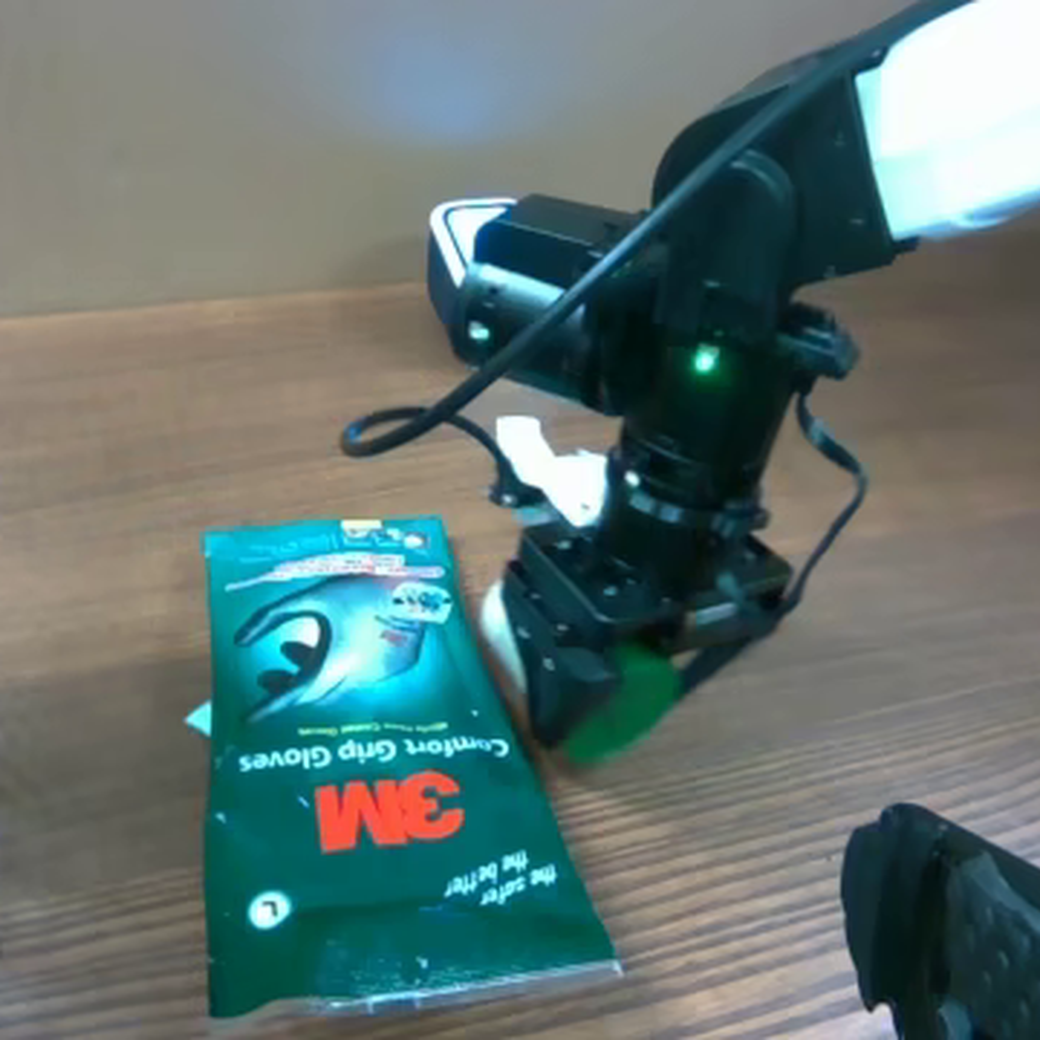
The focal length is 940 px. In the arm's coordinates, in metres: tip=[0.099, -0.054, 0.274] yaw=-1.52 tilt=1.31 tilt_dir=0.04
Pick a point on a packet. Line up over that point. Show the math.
Packet: pixel (397, 894)
Where the gripper would land: below the image
Gap right in the image ≈ 0.005 m
Gap up in the image ≈ 0.116 m
Image right, in the arm's axes = (cos(yaw), sin(yaw)) = (cos(-1.52), sin(-1.52)) = (0.051, -0.999)
Image up, in the arm's axes = (-sin(yaw), cos(yaw)) = (0.999, 0.051)
Move = gap right × image right + gap up × image up = 0.005 × (0.051, -0.999) + 0.116 × (0.999, 0.051) = (0.116, 0.001) m
Goal = tip + move = (0.099, -0.054) + (0.116, 0.001) = (0.215, -0.053) m
Length of the move = √(0.116² + 0.001²) = 0.116 m
Lined up already (within 0.02 m)? 0.116 ≥ 0.02, so no
